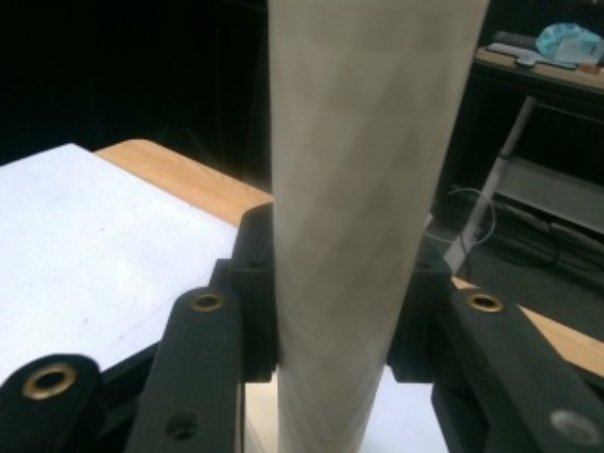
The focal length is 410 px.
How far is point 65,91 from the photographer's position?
3.663 feet

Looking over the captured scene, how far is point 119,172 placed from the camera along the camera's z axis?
44.4cm

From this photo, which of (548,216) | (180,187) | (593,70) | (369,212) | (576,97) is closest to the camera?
(369,212)

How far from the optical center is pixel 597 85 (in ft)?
2.72

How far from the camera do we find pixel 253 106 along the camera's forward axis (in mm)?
1388

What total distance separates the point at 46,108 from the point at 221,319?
4.184 feet

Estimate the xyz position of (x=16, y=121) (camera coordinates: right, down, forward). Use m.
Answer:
(-0.743, -0.273, 1.034)

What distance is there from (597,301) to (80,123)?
180.7cm

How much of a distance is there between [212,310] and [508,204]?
1.67m

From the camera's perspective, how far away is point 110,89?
124.2 centimetres

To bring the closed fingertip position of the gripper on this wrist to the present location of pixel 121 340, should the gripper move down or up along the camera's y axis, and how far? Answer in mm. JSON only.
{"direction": "down", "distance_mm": 68}

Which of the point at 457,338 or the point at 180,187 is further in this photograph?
the point at 180,187

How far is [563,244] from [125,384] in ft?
6.55

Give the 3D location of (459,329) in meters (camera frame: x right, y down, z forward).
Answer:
(0.027, 0.017, 0.070)

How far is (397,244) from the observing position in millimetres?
61

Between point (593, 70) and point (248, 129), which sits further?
point (248, 129)

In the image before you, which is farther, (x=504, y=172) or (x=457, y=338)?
(x=504, y=172)

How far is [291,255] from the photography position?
65 mm

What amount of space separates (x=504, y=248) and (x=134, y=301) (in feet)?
5.34

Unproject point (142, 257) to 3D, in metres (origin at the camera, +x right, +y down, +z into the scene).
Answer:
(-0.134, 0.026, 0.340)

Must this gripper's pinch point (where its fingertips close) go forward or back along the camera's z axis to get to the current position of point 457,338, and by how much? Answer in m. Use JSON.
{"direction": "back", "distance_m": 0.043}

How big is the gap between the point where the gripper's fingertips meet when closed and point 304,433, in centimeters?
4.4

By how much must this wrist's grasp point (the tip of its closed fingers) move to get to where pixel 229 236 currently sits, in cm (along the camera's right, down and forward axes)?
(-7.3, 0.1, 26.6)

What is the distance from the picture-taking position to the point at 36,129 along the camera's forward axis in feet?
3.58

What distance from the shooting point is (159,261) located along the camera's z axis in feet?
1.11

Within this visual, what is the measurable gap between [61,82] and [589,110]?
1.27 m

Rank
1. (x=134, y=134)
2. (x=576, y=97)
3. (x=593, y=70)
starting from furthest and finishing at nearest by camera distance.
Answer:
(x=134, y=134) > (x=593, y=70) > (x=576, y=97)
